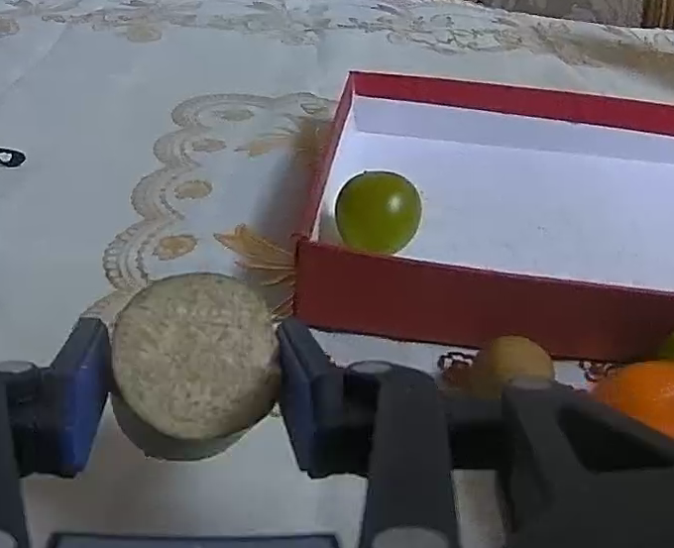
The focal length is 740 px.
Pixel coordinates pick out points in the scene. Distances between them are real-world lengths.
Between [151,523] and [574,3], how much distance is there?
3.268ft

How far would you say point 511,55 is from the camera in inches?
22.22

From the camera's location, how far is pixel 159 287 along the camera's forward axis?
5.38 inches

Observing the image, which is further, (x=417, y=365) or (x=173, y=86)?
(x=173, y=86)

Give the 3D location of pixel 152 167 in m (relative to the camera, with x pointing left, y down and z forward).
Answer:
(0.091, -0.052, 0.355)

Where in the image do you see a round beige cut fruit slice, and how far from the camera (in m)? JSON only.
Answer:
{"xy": [194, 372], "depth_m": 0.129}

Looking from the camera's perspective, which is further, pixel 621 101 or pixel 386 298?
pixel 621 101

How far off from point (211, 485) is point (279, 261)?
11.4 cm

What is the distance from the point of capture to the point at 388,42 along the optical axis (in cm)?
56.4

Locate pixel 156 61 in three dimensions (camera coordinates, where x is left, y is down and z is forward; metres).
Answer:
(0.126, -0.149, 0.494)

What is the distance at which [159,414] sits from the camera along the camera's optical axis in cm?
12.3

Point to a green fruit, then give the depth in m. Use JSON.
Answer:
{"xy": [378, 210], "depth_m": 0.286}

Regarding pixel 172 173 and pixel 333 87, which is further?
pixel 333 87

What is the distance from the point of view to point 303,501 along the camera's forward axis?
0.197 m

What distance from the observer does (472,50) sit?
0.579 m

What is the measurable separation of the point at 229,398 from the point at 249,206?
0.208 meters

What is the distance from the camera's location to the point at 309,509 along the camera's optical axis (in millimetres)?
195

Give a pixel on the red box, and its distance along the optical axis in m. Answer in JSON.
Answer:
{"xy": [564, 302], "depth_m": 0.241}

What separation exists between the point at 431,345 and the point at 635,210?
0.159 metres

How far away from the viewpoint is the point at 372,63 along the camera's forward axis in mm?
513
